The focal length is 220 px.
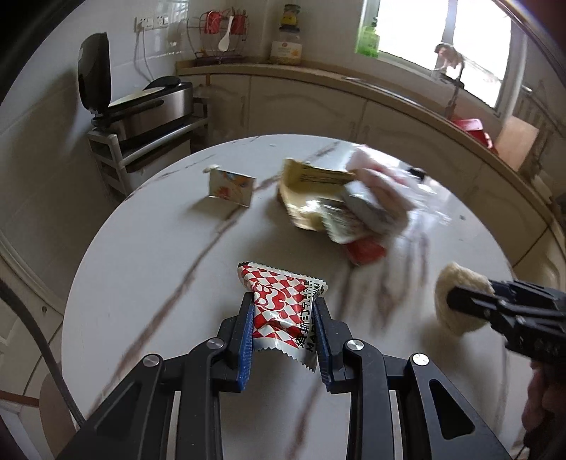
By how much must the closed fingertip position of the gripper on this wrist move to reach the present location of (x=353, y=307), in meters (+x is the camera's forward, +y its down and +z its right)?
(0.058, 0.018, 0.062)

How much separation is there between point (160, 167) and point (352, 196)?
793 mm

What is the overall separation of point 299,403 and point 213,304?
0.103m

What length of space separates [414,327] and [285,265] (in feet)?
0.453

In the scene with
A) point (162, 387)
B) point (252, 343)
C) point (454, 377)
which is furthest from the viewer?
point (454, 377)

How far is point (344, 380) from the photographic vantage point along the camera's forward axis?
6.6 cm

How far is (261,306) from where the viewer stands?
0.386ft

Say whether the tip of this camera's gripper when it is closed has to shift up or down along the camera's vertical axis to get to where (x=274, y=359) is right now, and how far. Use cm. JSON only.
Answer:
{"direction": "down", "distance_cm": 4.8}

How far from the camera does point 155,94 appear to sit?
0.543 metres

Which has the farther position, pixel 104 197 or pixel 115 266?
pixel 104 197

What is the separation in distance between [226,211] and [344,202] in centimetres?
12.9

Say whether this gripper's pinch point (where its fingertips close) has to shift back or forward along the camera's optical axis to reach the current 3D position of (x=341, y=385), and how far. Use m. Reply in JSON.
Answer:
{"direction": "back", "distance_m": 0.064}

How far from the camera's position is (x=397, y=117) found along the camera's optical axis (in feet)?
1.866

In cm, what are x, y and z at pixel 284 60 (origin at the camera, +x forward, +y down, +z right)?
(90.8, -99.5, 1.0)

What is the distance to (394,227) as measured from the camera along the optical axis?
0.216m

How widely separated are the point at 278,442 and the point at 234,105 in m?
1.020

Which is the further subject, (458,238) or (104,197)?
(104,197)

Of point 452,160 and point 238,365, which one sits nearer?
point 238,365

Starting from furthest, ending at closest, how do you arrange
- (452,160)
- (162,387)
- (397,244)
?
(452,160) → (397,244) → (162,387)

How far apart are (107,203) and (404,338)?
1161mm

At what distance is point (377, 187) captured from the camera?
216 millimetres

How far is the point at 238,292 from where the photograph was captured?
0.610ft

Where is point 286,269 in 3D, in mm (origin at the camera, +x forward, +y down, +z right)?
(207, 20, 3)

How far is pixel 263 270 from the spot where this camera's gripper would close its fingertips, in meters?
0.028

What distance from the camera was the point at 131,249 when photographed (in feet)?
0.652

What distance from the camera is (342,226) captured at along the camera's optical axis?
206 millimetres

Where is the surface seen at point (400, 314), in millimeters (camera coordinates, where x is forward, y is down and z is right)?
(187, 63, 111)
